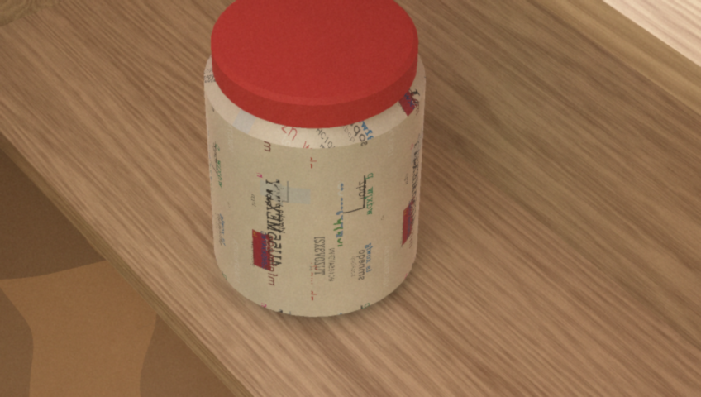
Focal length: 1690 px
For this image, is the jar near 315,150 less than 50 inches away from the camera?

yep

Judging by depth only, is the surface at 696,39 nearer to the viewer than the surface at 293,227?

yep

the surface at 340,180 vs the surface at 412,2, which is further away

surface at 412,2

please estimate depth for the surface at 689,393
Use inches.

26.5

